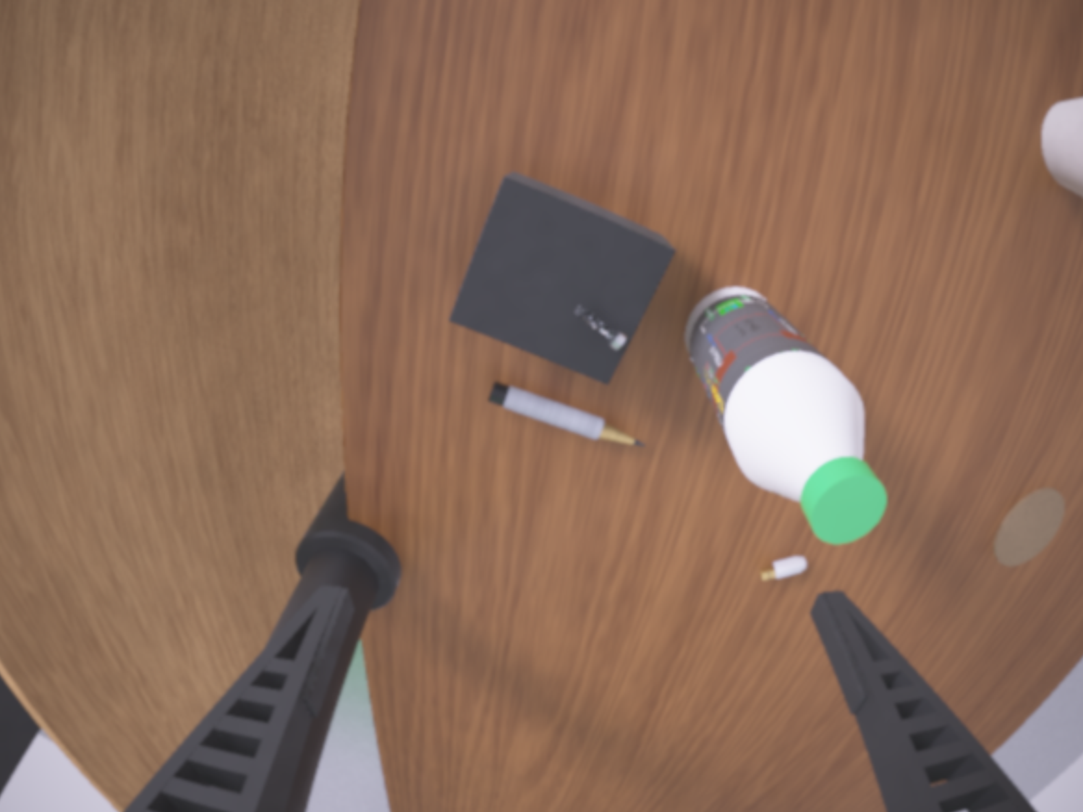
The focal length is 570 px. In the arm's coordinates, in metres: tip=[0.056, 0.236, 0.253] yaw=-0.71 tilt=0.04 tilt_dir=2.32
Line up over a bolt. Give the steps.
Bolt: pixel (601, 329)
Where the gripper would land: (584, 316)
Gap right in the image ≈ 0.008 m
Gap up in the image ≈ -0.003 m
Image right, in the arm's axes = (cos(yaw), sin(yaw)) = (cos(-0.71), sin(-0.71)) = (0.758, -0.652)
Image up, in the arm's axes = (-sin(yaw), cos(yaw)) = (0.652, 0.758)
Move = gap right × image right + gap up × image up = 0.008 × (0.758, -0.652) + (-0.003) × (0.652, 0.758) = (0.004, -0.007) m
New position = tip + move = (0.056, 0.236) + (0.004, -0.007) = (0.060, 0.229) m
Distance to move = √(0.004² + (-0.007)²) = 0.008 m
Lined up before the move (within 0.02 m)? 0.008 < 0.02, so yes
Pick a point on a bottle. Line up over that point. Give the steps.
Bottle: pixel (785, 412)
Where the gripper would land: (584, 316)
Gap right in the image ≈ 0.078 m
Gap up in the image ≈ -0.004 m
Image right, in the arm's axes = (cos(yaw), sin(yaw)) = (cos(-0.71), sin(-0.71)) = (0.758, -0.652)
Image up, in the arm's axes = (-sin(yaw), cos(yaw)) = (0.652, 0.758)
Move = gap right × image right + gap up × image up = 0.078 × (0.758, -0.652) + (-0.004) × (0.652, 0.758) = (0.057, -0.054) m
New position = tip + move = (0.056, 0.236) + (0.057, -0.054) = (0.113, 0.182) m
Distance to move = √(0.057² + (-0.054)²) = 0.079 m
Lined up before the move (within 0.02 m)? 0.079 ≥ 0.02, so no
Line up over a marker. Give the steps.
Marker: pixel (557, 414)
Where the gripper would land: (584, 316)
Gap right in the image ≈ -0.014 m
Gap up in the image ≈ -0.076 m
Image right, in the arm's axes = (cos(yaw), sin(yaw)) = (cos(-0.71), sin(-0.71)) = (0.758, -0.652)
Image up, in the arm's axes = (-sin(yaw), cos(yaw)) = (0.652, 0.758)
Move = gap right × image right + gap up × image up = -0.014 × (0.758, -0.652) + (-0.076) × (0.652, 0.758) = (-0.060, -0.048) m
New position = tip + move = (0.056, 0.236) + (-0.060, -0.048) = (-0.004, 0.188) m
Distance to move = √((-0.060)² + (-0.048)²) = 0.077 m
Lined up before the move (within 0.02 m)? 0.077 ≥ 0.02, so no
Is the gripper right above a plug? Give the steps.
Plug: pixel (783, 568)
Where the gripper would land: (584, 316)
Gap right in the image ≈ 0.170 m
Gap up in the image ≈ -0.204 m
Image right, in the arm's axes = (cos(yaw), sin(yaw)) = (cos(-0.71), sin(-0.71)) = (0.758, -0.652)
Image up, in the arm's axes = (-sin(yaw), cos(yaw)) = (0.652, 0.758)
Move = gap right × image right + gap up × image up = 0.170 × (0.758, -0.652) + (-0.204) × (0.652, 0.758) = (-0.004, -0.265) m
New position = tip + move = (0.056, 0.236) + (-0.004, -0.265) = (0.052, -0.029) m
Distance to move = √((-0.004)² + (-0.265)²) = 0.265 m
Lined up (within 0.02 m)? 0.265 ≥ 0.02, so no
